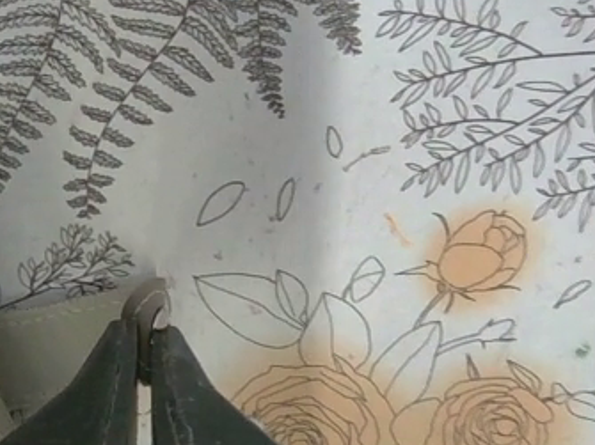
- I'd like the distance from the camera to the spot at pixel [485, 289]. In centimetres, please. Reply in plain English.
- The camera is separated from the spot at pixel [485, 289] by 17.2 centimetres.
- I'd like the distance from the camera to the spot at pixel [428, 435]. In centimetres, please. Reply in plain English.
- The camera is separated from the spot at pixel [428, 435] by 17.5 centimetres.
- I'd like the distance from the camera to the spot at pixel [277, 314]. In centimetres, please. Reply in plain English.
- The camera is separated from the spot at pixel [277, 314] by 16.6 centimetres.
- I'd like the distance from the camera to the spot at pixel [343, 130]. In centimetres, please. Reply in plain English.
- The camera is separated from the spot at pixel [343, 130] by 16.3 centimetres.
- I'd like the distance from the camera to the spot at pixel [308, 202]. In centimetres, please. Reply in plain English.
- The camera is separated from the spot at pixel [308, 202] by 16.3 centimetres.
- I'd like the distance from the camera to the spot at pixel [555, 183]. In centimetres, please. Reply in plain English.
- The camera is separated from the spot at pixel [555, 183] by 17.2 centimetres.
